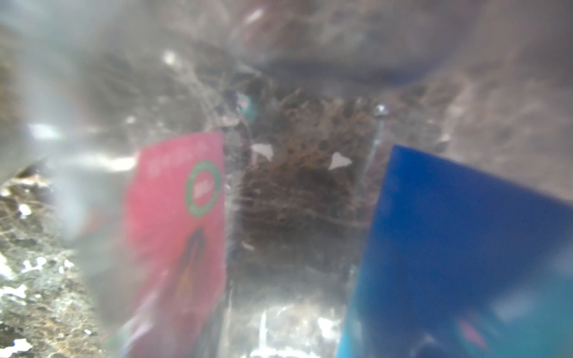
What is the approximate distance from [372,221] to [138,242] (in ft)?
0.33

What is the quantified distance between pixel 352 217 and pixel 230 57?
7.0 centimetres

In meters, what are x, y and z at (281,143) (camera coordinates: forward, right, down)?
(0.073, -0.001, -0.014)

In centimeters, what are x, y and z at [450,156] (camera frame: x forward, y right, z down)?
(7.3, 6.1, -1.0)

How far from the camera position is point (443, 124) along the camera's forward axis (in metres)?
0.07

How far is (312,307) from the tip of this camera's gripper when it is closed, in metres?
0.02

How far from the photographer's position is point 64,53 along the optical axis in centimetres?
6.5

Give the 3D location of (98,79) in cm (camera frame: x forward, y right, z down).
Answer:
(6.7, -6.2, -3.3)

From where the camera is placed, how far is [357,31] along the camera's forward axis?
0.202ft

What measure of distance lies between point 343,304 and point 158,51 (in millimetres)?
121

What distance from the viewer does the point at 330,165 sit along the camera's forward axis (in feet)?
0.25

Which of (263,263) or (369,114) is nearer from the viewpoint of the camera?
(369,114)

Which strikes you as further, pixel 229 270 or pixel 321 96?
pixel 229 270

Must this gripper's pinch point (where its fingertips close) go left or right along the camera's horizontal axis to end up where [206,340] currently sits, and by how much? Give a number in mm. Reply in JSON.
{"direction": "left", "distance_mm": 26}

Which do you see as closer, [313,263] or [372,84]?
[372,84]

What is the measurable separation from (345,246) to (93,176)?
0.10 meters

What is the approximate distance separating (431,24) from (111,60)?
101mm

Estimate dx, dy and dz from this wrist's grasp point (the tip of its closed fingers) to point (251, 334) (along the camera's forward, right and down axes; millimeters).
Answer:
(11, -16, 23)

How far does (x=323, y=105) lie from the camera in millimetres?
69

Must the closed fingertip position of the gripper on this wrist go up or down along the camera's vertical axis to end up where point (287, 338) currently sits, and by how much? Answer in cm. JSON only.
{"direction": "down", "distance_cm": 2.5}

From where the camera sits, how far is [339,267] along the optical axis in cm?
9.1

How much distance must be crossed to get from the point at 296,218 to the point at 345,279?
0.04 meters

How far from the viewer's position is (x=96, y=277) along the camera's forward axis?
95mm

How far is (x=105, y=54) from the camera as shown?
65 mm

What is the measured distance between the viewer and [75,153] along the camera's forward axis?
7.6 cm
